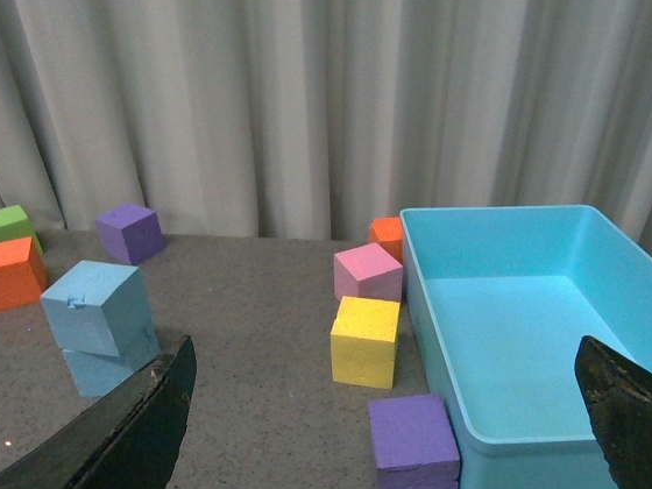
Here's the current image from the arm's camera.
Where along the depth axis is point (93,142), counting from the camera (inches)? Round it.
about 25 in

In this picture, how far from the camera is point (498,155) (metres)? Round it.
about 0.62 m

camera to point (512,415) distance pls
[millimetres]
about 415 mm

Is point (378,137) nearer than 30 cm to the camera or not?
no

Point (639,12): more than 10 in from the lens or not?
yes

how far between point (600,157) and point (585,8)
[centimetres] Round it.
about 20 cm

